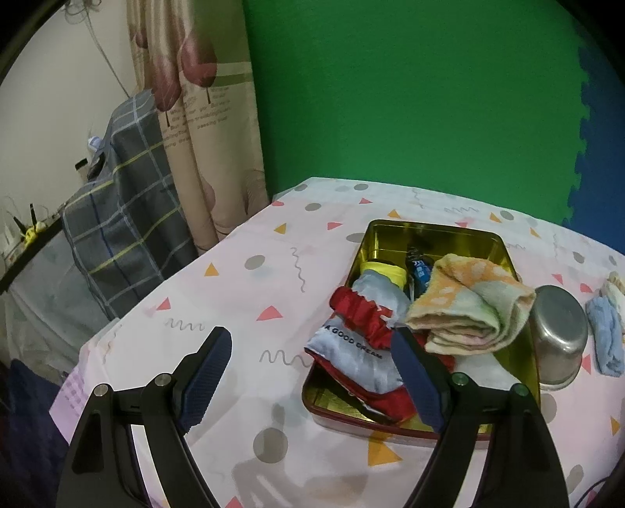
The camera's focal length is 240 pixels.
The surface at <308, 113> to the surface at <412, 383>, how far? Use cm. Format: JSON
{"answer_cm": 58.6}
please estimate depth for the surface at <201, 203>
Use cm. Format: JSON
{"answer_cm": 46.3}
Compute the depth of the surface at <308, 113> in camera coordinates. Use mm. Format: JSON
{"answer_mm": 496}
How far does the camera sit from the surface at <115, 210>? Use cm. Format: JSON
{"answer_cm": 47.8}
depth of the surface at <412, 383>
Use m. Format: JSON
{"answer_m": 0.083}
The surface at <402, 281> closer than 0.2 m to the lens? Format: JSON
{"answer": false}
